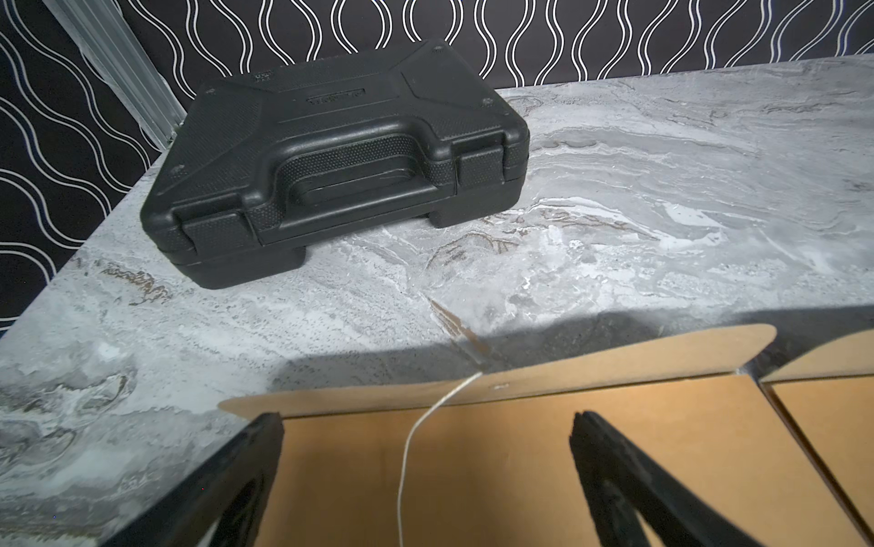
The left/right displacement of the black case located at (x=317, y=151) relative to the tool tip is 2.8 inches to the left.
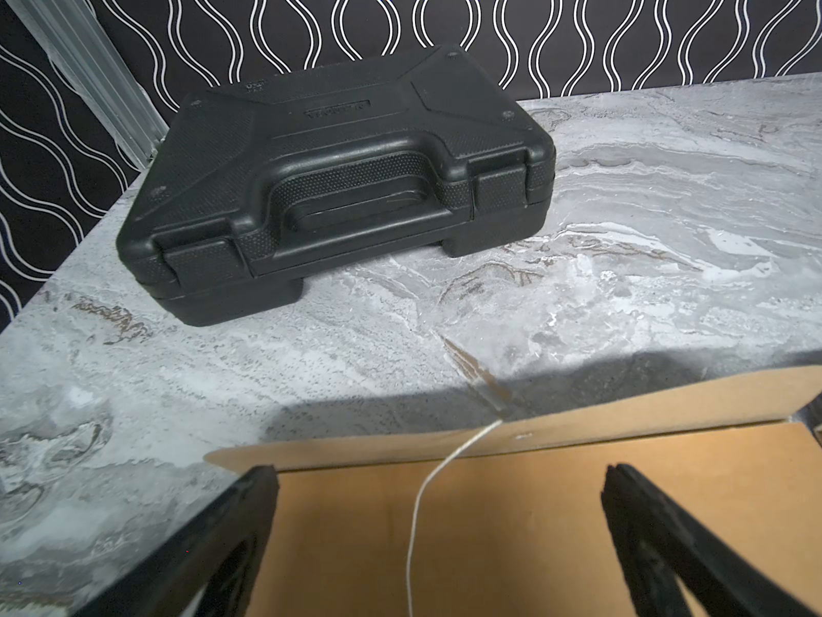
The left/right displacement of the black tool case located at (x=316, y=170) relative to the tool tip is 2.8 inches to the left.
